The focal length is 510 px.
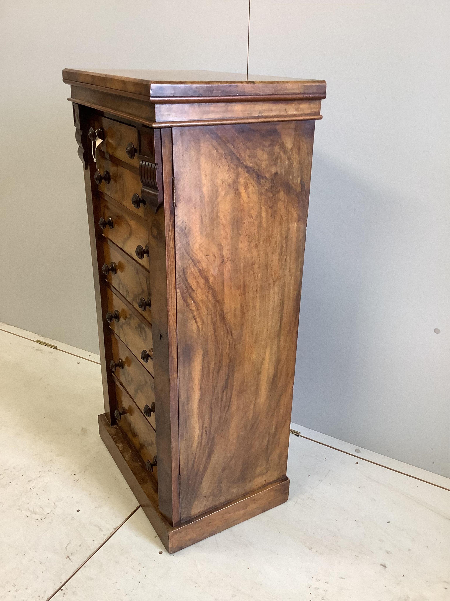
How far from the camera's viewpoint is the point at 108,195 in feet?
5.00

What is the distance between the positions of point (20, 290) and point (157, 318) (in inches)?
67.9

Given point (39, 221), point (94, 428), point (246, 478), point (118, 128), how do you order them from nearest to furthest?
point (118, 128) < point (246, 478) < point (94, 428) < point (39, 221)

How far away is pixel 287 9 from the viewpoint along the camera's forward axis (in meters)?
1.58

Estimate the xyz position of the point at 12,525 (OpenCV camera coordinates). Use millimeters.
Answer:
(-656, 693, 1573)

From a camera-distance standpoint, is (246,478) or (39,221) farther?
(39,221)

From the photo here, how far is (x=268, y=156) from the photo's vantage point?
1.22 meters

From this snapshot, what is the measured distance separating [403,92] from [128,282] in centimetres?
98

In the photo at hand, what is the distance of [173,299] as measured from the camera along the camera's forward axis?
1.21 m

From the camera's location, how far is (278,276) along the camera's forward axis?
1.37 m

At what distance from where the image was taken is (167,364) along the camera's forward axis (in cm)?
127

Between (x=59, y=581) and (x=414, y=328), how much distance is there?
1307 mm

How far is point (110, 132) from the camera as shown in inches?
53.7

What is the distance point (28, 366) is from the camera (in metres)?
2.46

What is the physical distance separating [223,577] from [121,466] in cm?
54

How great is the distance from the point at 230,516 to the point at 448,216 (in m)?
1.12

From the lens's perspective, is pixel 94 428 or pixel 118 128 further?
pixel 94 428

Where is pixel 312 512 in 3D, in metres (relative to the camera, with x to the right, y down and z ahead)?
(0.28, 0.68, 1.64)

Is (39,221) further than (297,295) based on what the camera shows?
Yes

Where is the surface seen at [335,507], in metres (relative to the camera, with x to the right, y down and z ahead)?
(0.36, 0.67, 1.66)

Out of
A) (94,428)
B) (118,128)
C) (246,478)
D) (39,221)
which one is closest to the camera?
(118,128)

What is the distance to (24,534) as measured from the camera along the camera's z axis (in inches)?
60.7

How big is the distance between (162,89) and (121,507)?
128 cm
